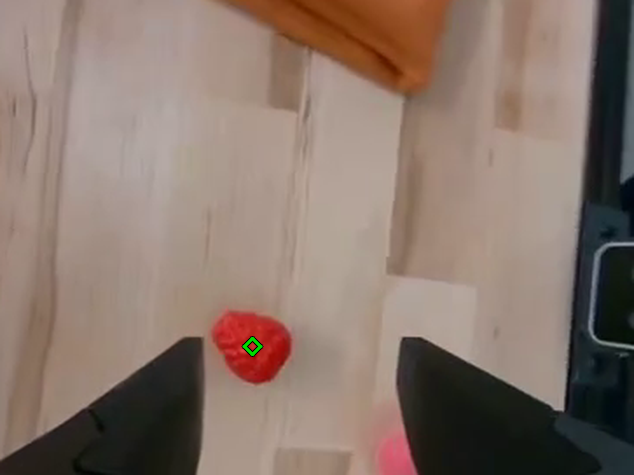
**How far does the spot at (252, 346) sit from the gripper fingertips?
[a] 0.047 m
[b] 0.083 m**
[b]

